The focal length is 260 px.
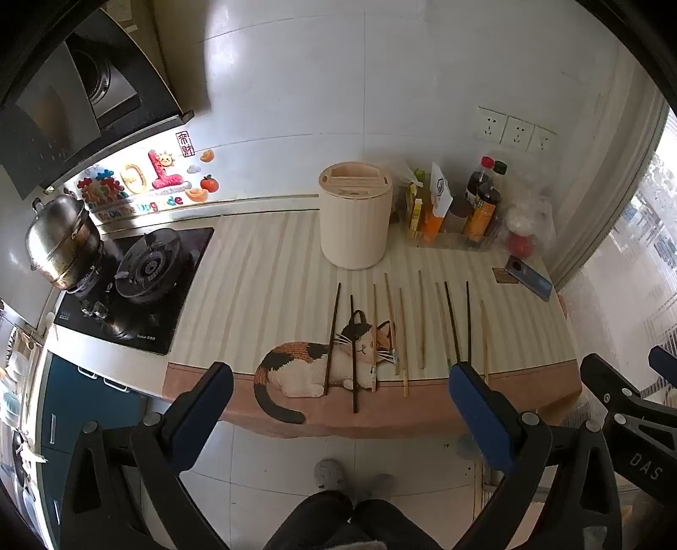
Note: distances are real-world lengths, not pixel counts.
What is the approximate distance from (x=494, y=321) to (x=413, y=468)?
0.840 metres

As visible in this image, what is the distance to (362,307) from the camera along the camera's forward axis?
532 mm

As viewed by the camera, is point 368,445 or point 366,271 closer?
point 366,271

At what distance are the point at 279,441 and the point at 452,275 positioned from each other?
99.6cm

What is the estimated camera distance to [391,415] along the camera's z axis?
0.411 meters

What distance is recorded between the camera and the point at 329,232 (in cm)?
51.9

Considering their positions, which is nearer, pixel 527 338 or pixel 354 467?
pixel 527 338

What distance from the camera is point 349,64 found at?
378mm

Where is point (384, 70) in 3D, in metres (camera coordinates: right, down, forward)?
(0.087, -0.438, 0.383)

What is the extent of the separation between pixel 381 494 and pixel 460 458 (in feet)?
1.329

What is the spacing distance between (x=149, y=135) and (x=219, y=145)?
0.190 metres

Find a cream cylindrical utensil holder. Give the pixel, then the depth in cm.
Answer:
(355, 216), 45.5 cm

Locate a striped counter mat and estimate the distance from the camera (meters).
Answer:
(262, 287), 0.565 meters

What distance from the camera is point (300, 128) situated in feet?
1.673

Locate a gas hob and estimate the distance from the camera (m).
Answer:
(139, 283), 0.534 m

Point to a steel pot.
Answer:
(63, 241)

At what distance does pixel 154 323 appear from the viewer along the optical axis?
0.500 metres

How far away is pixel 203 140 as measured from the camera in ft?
1.679

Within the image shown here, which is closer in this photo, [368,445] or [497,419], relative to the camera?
[497,419]

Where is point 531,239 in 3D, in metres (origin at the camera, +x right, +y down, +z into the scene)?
(0.472, -0.118, 0.512)

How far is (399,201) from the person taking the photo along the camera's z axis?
0.593 meters
